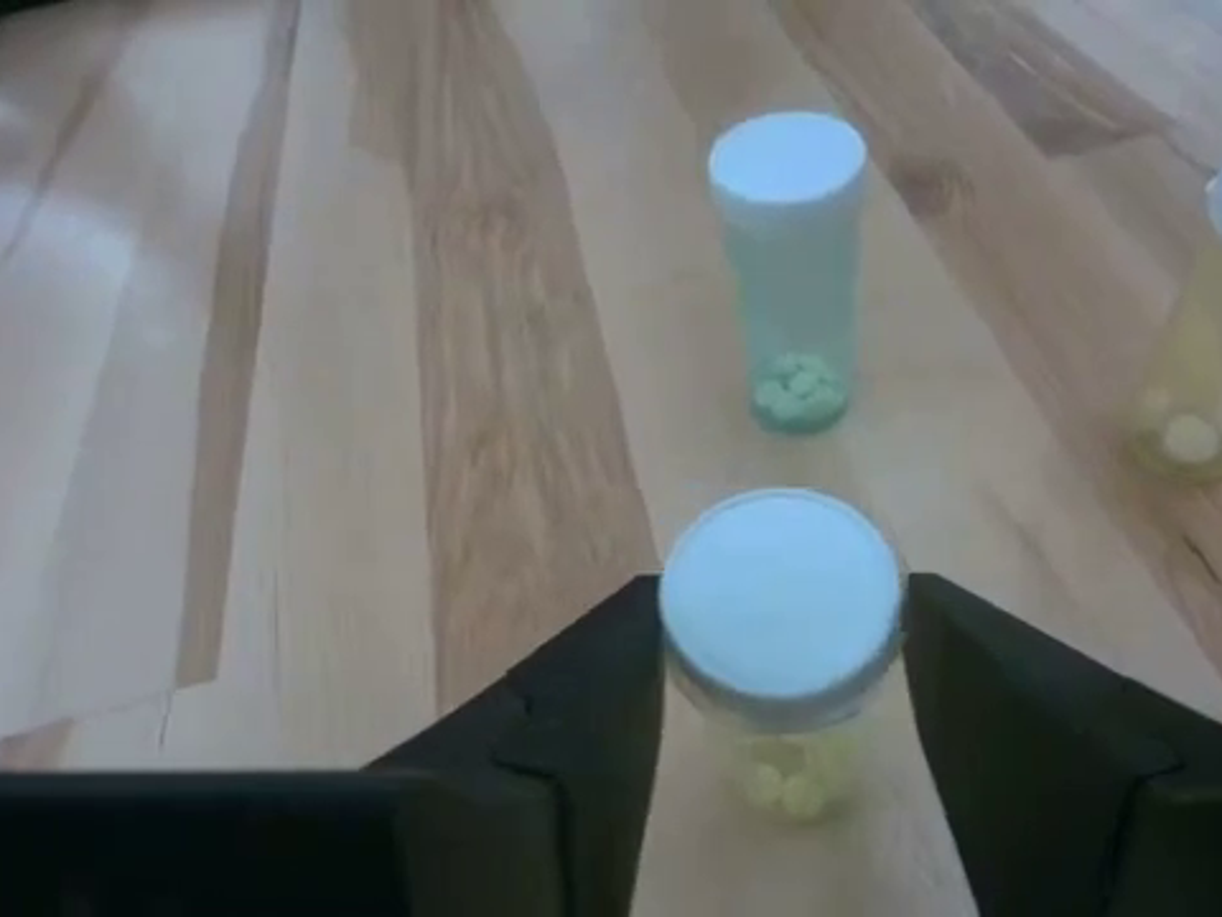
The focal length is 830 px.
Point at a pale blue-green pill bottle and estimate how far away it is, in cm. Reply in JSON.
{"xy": [787, 156], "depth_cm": 13.8}
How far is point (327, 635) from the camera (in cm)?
16.4
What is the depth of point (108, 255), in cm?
25.3
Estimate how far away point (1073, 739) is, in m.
0.065
